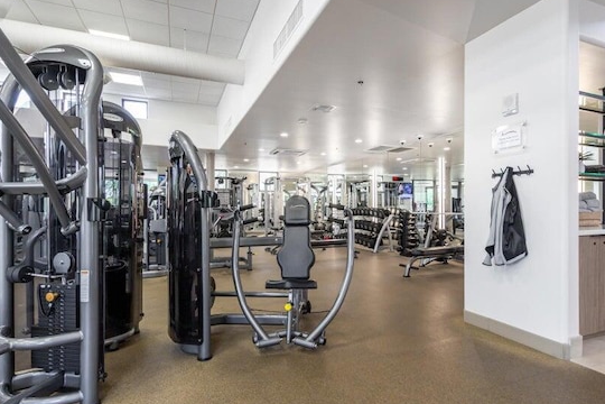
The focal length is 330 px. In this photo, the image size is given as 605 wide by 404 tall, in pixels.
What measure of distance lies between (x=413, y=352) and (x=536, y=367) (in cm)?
87

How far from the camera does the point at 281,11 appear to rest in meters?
4.11

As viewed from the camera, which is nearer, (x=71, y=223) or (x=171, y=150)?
(x=71, y=223)

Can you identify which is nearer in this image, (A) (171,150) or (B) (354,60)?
(A) (171,150)

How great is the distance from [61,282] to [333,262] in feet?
18.2

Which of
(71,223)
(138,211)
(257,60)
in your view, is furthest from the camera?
(257,60)

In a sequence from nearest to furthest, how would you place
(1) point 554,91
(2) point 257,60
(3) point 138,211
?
(1) point 554,91, (3) point 138,211, (2) point 257,60

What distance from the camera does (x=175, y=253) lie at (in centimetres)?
283

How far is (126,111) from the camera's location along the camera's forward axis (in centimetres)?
314

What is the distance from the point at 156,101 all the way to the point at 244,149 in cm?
288

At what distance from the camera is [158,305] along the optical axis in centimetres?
411

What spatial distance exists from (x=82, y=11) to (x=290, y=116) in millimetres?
3590

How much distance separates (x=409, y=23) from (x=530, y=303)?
2.77m

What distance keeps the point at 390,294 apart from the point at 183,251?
2.94 m

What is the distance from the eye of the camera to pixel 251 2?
5.16 metres

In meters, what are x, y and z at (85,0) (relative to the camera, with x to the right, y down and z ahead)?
(-3.14, -2.92, 5.01)

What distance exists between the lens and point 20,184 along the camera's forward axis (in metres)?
1.95

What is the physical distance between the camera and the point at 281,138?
339 inches

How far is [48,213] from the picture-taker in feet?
7.94

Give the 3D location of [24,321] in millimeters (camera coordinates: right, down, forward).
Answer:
(-2000, 862, 2468)

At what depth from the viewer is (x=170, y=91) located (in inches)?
361

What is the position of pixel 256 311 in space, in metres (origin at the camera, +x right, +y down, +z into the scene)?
(-0.53, 1.25, 3.79)
